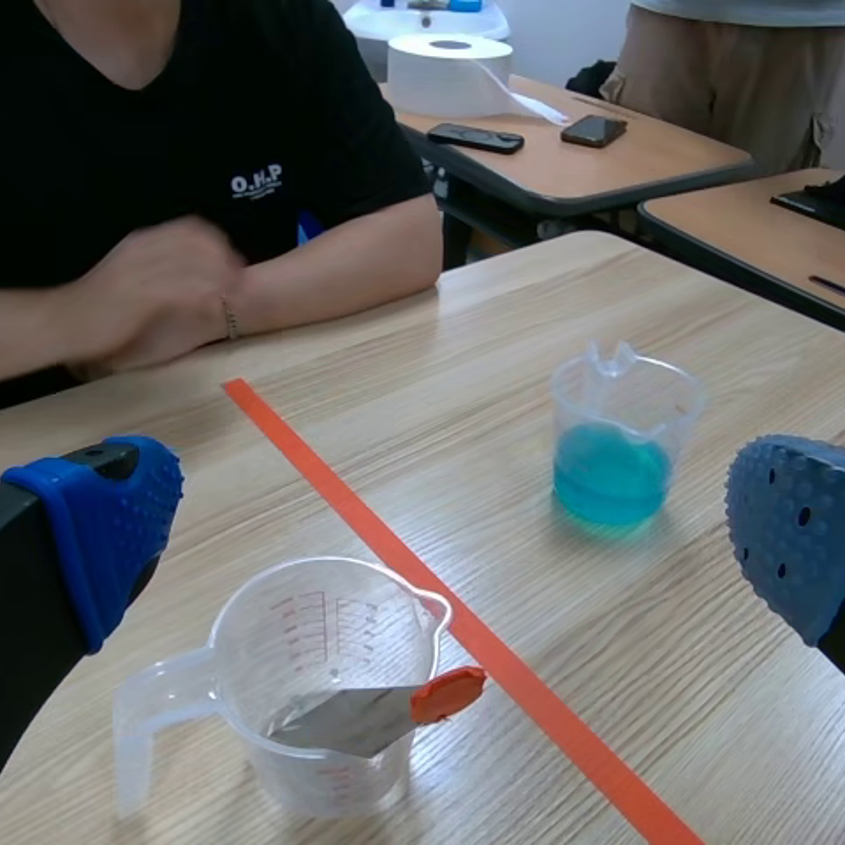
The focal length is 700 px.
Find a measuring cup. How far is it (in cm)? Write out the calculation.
Location: (627, 409)
Endpoints: (576, 515), (641, 358)
Apparent size = √((641 - 576)² + (515 - 358)²) = 170 px
Real size ≈ 11.7 cm
Distance = focal length × real size / apparent size = 700 × 11.7 / 170 = 48.2 cm
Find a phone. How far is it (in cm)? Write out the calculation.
Location: (462, 136)
Endpoints: (430, 131), (522, 146)
Apparent size = √((522 - 430)² + (146 - 131)²) = 93 px
Real size ≈ 15.7 cm
Distance = focal length × real size / apparent size = 700 × 15.7 / 93 = 118.2 cm
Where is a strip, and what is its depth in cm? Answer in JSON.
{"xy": [653, 819], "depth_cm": 31.4}
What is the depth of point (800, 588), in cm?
9.6
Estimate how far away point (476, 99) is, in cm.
120.6
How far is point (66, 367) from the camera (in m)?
0.573
